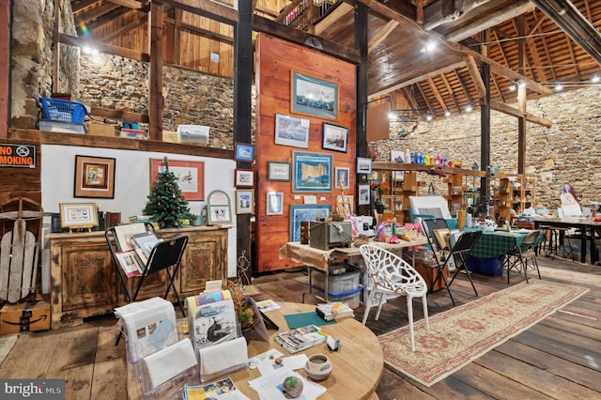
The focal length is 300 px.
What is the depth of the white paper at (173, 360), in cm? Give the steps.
Endpoints: (147, 374), (194, 351)
True size: about 21.4 cm
Size in pixels = sqrt((194 - 147)^2 + (374 - 351)^2) = 52 px
Depth = focal length * true size / size in pixels = 300 * 21.4 / 52 = 123.5 cm
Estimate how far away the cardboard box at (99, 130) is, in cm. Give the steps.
Endpoints: (87, 128), (115, 130)
True size: about 33.7 cm
Size in pixels = sqrt((115 - 87)^2 + (130 - 128)^2) = 28 px
Depth = focal length * true size / size in pixels = 300 * 33.7 / 28 = 361.1 cm
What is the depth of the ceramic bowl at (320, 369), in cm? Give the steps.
Endpoints: (304, 367), (332, 367)
True size: about 12.4 cm
Size in pixels = 332 - 304 = 28 px
Depth = focal length * true size / size in pixels = 300 * 12.4 / 28 = 132.9 cm
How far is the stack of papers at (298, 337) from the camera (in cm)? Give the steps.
Endpoints: (279, 345), (324, 332)
True size: about 25.9 cm
Size in pixels = sqrt((324 - 279)^2 + (345 - 332)^2) = 47 px
Depth = focal length * true size / size in pixels = 300 * 25.9 / 47 = 165.3 cm
